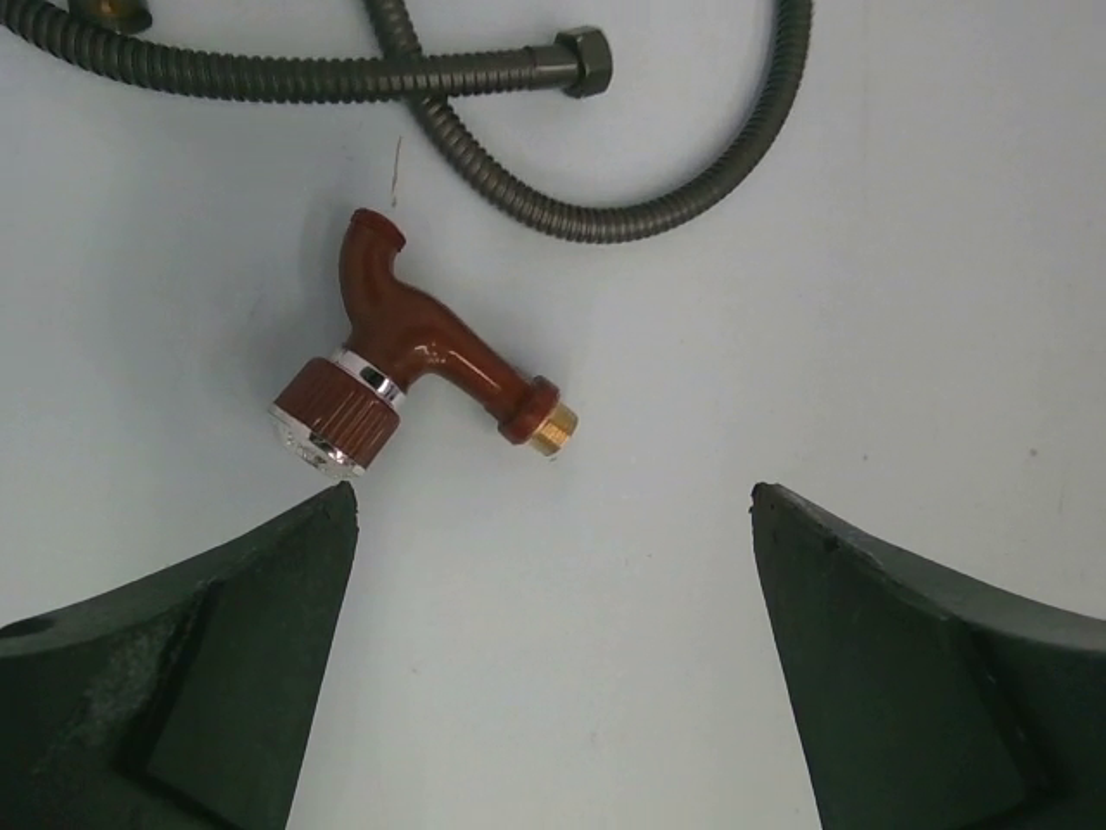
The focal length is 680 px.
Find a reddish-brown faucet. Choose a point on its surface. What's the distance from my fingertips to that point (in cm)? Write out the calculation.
Where the fingertips would meet: pixel (550, 500), depth: about 14.9 cm
Reddish-brown faucet: pixel (336, 414), depth: about 21.7 cm
Ahead = object depth - fingertip depth = 21.7 - 14.9 = 6.8 cm
Right of the fingertips: about -7.0 cm
Down from the fingertips: about -2.0 cm
Total distance = sqrt(ahead^2 + right^2 + down^2) = sqrt(6.8^2 + (-7.0)^2 + (-2.0)^2) = 10.0 cm
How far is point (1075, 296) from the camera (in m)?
0.344
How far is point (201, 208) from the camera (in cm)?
23.0
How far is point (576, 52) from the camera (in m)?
0.243
